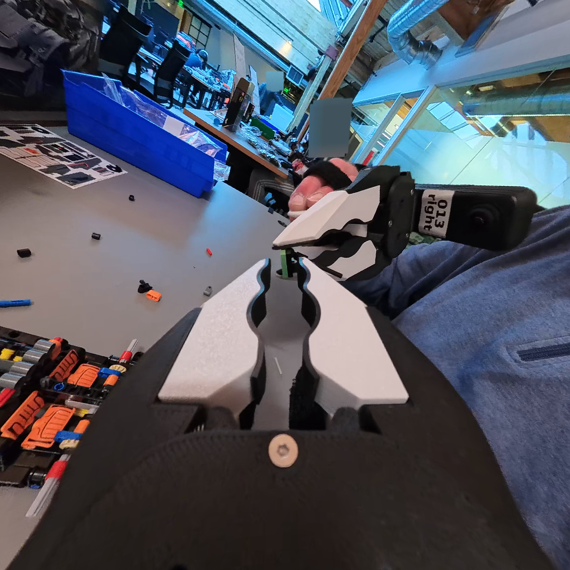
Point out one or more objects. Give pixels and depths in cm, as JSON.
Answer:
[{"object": "blue pin", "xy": [15, 302], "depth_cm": 20.8}, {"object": "grey bench", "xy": [92, 271], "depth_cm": 27.5}, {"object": "orange connector", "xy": [153, 295], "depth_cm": 28.6}, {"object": "blue bin", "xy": [132, 132], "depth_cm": 47.6}]

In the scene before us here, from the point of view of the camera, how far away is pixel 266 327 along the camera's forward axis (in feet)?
1.19

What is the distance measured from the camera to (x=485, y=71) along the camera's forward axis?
2.58 metres

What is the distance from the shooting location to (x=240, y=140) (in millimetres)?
1688

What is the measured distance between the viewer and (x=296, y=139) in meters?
3.49

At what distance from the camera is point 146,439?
54 mm

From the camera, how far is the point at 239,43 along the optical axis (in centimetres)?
174.7

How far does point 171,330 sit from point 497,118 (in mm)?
5110

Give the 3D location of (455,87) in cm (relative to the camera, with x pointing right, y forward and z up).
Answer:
(220.3, 309.5, 256.1)

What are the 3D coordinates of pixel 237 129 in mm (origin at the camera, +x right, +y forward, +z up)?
(-380, 1893, 1233)

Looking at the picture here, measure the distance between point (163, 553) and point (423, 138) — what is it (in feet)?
13.84

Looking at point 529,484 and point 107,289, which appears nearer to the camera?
point 529,484

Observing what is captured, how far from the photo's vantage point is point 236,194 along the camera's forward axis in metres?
0.73

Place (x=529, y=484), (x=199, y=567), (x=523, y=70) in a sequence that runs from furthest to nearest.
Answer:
(x=523, y=70) → (x=529, y=484) → (x=199, y=567)

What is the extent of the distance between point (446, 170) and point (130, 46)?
3273 mm

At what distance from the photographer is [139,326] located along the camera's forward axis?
0.26 m

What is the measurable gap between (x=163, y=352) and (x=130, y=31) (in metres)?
2.69

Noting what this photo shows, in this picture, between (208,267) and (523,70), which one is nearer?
(208,267)
